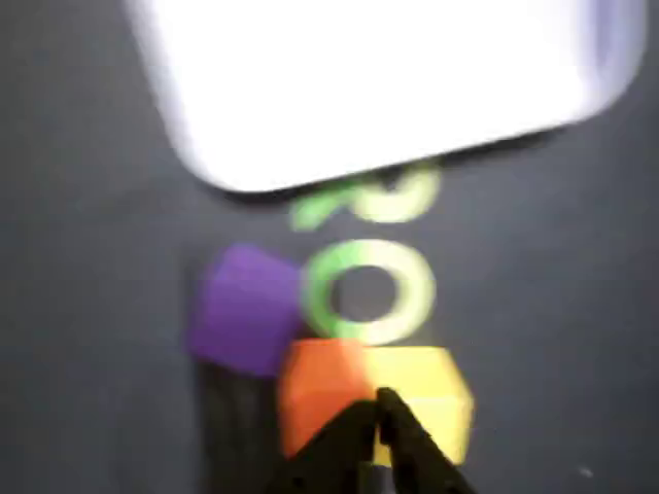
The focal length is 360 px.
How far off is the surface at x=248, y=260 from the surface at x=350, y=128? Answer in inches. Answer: 2.1 inches
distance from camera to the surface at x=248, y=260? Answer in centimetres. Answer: 11.9 centimetres
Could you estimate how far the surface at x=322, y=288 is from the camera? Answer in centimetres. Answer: 12.3 centimetres
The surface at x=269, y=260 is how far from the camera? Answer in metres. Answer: 0.119 metres
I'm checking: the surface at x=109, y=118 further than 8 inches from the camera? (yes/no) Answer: no
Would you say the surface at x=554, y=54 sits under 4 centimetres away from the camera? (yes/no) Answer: no
